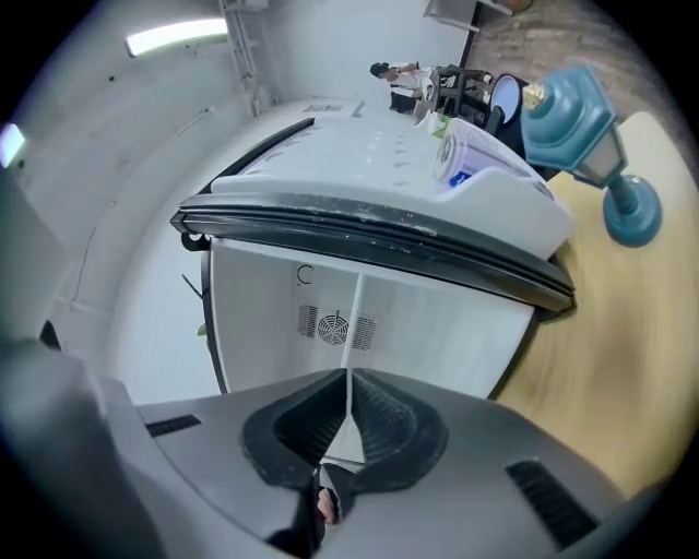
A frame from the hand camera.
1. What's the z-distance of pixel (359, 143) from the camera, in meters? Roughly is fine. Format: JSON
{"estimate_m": 0.21}
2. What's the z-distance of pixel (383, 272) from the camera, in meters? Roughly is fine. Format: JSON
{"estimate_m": 0.15}
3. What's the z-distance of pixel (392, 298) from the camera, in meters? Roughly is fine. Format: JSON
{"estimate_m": 0.37}
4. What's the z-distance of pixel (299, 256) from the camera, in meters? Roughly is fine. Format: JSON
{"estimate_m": 0.16}
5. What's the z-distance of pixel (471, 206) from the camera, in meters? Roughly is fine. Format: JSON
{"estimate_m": 0.10}
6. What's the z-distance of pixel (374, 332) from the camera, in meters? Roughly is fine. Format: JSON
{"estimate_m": 0.39}
